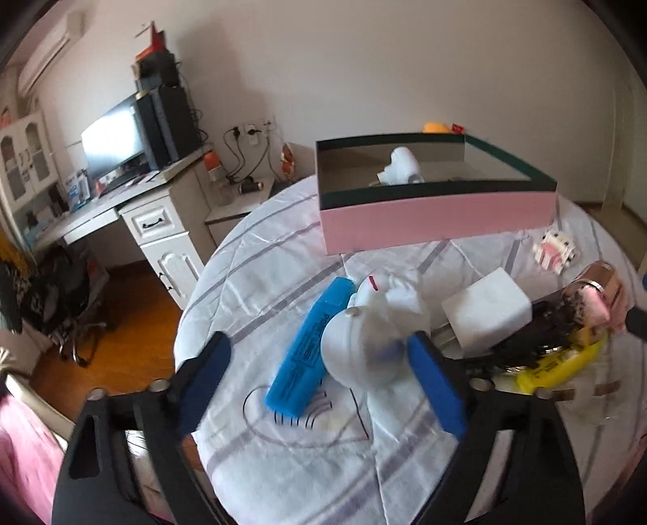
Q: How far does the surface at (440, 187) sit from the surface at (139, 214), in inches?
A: 41.1 inches
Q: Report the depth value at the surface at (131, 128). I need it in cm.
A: 88.3 centimeters
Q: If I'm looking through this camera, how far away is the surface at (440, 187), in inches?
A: 7.4 inches
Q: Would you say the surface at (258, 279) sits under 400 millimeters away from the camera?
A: yep
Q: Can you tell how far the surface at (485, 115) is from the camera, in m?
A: 1.051 meters
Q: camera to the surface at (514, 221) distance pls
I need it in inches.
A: 7.9 inches
